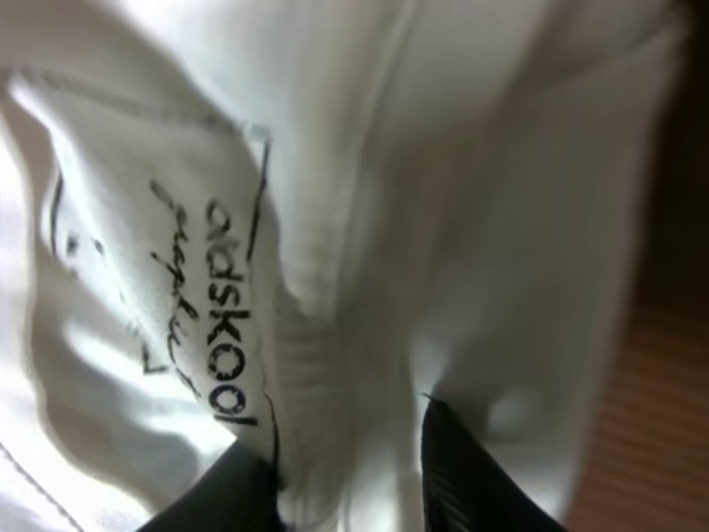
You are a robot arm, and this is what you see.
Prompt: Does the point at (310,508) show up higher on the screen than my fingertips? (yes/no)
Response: no

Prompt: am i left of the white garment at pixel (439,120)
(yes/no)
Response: yes

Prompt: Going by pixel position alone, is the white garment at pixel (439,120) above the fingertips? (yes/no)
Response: yes

